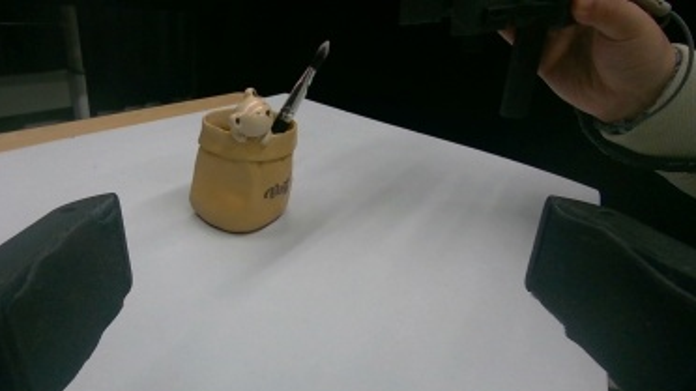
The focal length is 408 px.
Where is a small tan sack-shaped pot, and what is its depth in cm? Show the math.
Location: (243, 174)
Edge pixels: (196, 164), (290, 180)
Apparent size = √((290 - 196)² + (180 - 164)²) = 95 px
Actual size ≈ 7.4 cm
Depth = focal length · actual size / apparent size = 408 · 7.4 / 95 = 31.8 cm
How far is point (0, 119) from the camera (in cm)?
158.0
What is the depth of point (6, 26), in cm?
151.0
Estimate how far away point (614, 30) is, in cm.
29.4
